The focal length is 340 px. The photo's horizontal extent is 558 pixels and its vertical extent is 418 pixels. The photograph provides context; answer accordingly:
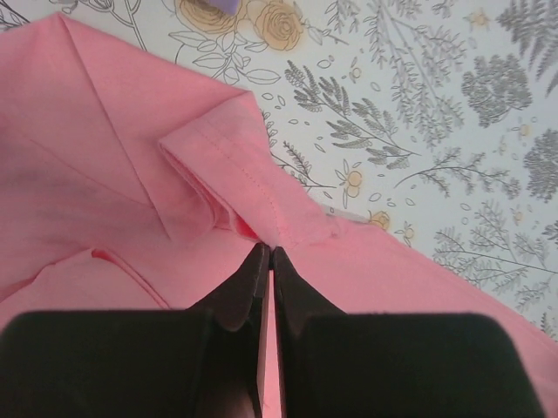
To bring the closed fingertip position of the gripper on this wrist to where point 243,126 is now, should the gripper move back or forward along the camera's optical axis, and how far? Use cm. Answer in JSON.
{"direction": "forward", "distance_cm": 3.8}

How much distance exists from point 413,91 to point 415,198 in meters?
0.075

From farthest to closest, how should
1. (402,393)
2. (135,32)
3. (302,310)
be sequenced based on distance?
(135,32)
(302,310)
(402,393)

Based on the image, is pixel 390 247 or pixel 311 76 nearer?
pixel 311 76

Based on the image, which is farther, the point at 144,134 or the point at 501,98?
the point at 501,98

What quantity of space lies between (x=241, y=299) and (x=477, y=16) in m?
0.272

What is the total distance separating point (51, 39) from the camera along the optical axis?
0.517 feet

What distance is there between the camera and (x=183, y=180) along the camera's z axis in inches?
7.36

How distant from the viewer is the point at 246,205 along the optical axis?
182mm

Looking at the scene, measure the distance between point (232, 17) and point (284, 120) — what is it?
0.204ft

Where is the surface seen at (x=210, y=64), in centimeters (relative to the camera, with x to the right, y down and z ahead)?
(-3.4, -8.0, 18.5)

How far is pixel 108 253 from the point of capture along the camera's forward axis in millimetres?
178

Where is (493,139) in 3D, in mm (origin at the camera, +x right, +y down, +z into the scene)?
(173, -57, 265)

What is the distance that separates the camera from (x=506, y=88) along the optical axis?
26.2 centimetres

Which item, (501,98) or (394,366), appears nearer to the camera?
(394,366)

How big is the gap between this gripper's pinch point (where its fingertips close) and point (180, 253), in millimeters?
66

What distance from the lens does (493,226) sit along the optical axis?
0.921 ft

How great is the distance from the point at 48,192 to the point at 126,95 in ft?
0.203

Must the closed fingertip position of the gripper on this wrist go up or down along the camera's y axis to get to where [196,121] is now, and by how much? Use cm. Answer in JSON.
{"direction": "up", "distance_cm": 6.6}

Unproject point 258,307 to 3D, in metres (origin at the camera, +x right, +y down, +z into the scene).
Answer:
(-0.003, 0.023, 0.083)

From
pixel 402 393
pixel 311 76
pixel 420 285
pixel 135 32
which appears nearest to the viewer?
pixel 402 393

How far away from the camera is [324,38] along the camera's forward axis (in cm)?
20.5

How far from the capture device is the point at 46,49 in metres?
0.157

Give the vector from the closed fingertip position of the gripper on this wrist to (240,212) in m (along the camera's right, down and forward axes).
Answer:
(-0.015, -0.018, 0.031)

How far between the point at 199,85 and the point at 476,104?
0.206 m

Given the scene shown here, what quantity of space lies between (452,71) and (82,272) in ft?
0.886

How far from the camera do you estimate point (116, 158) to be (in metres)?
0.176
